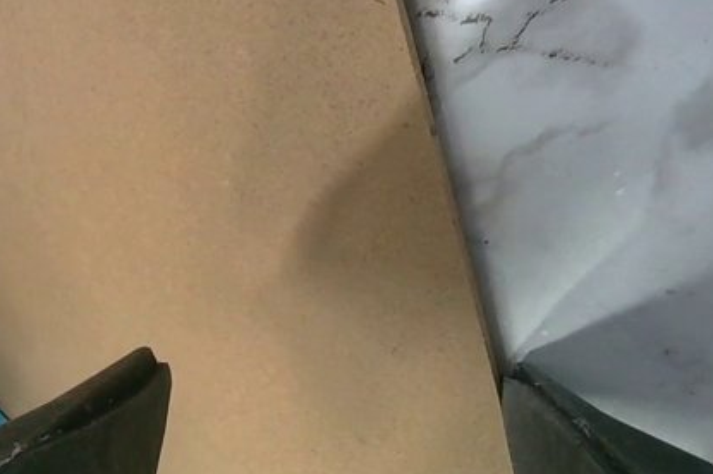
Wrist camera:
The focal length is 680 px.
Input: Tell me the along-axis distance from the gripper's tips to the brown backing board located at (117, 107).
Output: About 6.5 centimeters
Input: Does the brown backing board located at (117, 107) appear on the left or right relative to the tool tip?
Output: Left
